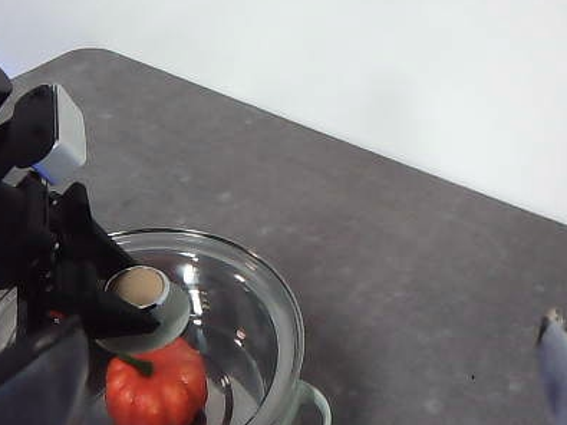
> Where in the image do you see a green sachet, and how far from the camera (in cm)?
The camera can't see the green sachet from here.
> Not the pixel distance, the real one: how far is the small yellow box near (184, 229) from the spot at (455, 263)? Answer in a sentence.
I can't spot any small yellow box.
> Could you estimate how far the spot at (369, 48) is from the camera? Answer in a sentence.
Judging by eye, the spot at (369, 48) is 84.4 centimeters from the camera.
> Where in the image can you see the orange pumpkin?
(157, 391)
